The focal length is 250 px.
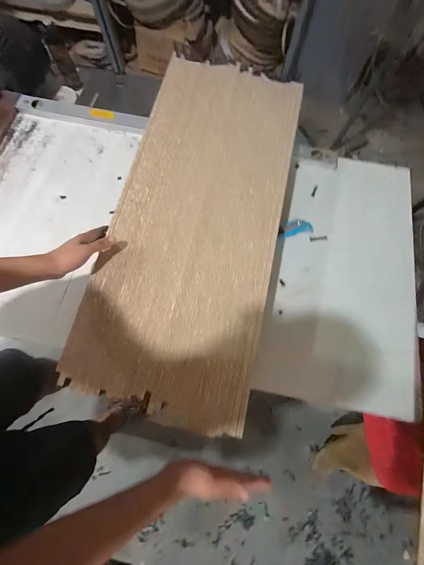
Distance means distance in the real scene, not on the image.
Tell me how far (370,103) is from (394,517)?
232.9 cm

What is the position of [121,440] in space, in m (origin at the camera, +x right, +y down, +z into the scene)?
(-0.440, 0.771, 1.213)

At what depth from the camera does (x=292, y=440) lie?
124.9 centimetres

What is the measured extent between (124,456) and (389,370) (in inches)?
47.52

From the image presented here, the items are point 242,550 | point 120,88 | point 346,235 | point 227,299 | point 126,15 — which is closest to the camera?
point 227,299

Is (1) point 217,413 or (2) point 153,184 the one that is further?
(2) point 153,184

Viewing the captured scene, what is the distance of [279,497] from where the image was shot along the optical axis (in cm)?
114.8

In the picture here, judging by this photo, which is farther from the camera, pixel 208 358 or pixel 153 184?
pixel 153 184

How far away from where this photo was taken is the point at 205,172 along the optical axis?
2.004 ft

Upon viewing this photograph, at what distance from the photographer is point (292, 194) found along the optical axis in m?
0.690

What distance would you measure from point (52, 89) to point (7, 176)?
2.647 feet

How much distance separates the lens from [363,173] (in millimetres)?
711

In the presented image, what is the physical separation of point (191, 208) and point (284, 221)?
0.833 ft

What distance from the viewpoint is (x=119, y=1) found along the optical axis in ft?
5.350

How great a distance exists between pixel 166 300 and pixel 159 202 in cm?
23.1

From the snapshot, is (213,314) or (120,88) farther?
(120,88)

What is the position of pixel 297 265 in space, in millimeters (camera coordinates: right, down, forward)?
(224, -44, 656)

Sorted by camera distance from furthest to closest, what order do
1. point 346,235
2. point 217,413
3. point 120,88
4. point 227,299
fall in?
1. point 120,88
2. point 346,235
3. point 227,299
4. point 217,413

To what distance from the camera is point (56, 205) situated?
0.715 metres

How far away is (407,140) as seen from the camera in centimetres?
178.1

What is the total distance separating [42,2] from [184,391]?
103.56 inches

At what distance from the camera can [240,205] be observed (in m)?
0.595

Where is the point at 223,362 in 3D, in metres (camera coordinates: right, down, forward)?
(0.023, 0.162, 0.503)
